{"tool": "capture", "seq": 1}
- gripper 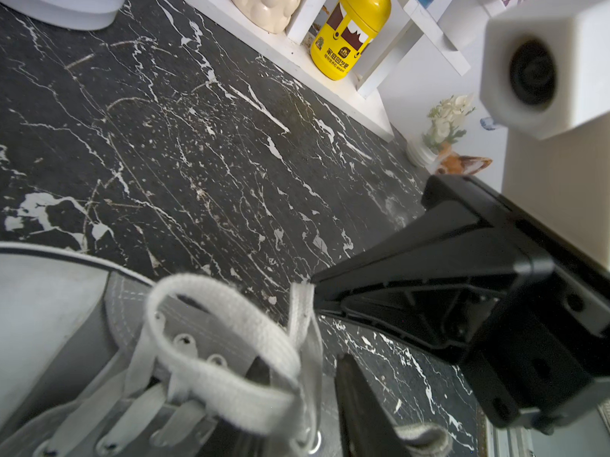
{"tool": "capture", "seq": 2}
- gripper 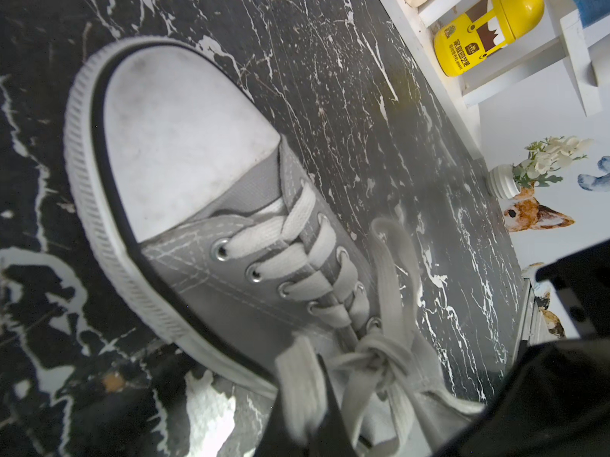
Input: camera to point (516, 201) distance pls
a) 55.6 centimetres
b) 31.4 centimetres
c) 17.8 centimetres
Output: a)
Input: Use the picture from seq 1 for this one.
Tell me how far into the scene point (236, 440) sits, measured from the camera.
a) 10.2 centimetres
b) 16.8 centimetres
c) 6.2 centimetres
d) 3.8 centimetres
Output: c)
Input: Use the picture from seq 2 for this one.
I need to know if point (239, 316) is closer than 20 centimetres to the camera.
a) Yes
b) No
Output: a)
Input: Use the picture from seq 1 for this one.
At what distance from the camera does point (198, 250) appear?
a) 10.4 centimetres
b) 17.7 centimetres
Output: b)
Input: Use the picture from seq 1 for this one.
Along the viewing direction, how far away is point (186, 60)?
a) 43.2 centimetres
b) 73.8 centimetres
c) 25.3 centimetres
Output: c)
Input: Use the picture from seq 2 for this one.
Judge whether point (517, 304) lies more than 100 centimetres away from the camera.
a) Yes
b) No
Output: b)
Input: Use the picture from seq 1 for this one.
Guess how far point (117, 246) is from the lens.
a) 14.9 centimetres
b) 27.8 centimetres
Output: a)
